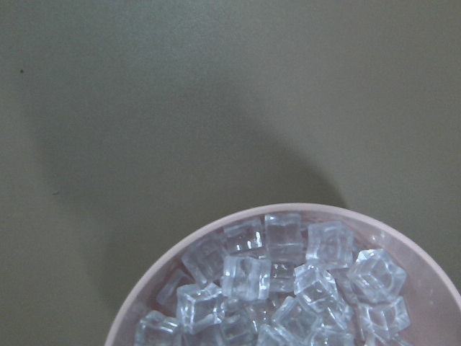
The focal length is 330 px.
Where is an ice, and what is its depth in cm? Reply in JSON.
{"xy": [247, 274], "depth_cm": 19.6}
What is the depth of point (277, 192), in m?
0.265
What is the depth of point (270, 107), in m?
0.262
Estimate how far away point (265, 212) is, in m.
0.167
